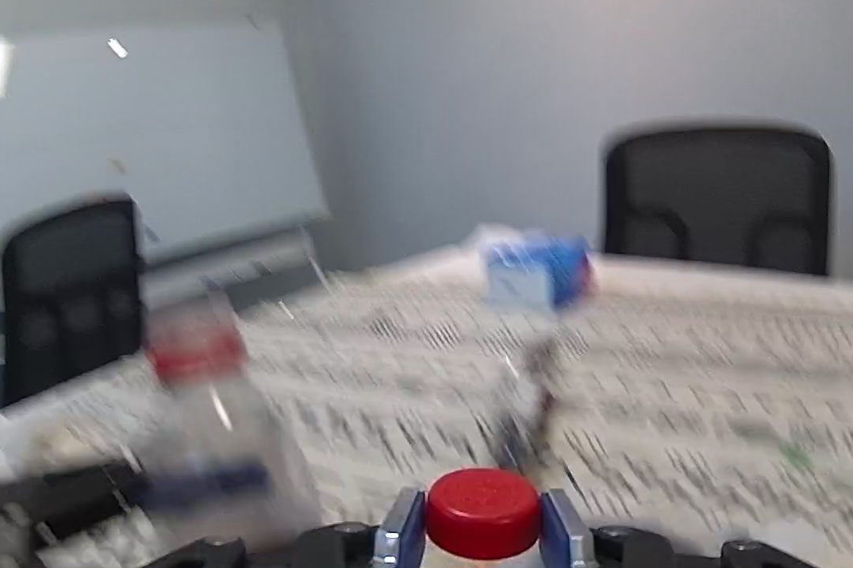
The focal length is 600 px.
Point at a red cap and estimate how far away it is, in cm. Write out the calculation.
Position in the image: (481, 515)
Opposite edges: (425, 514), (539, 514)
Apparent size = 539 - 425 = 114 px
Real size: about 2.5 cm
Depth = focal length * real size / apparent size = 600 * 2.5 / 114 = 13.2 cm
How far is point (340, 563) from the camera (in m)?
0.085
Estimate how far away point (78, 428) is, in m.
0.518
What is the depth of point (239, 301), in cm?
207.0
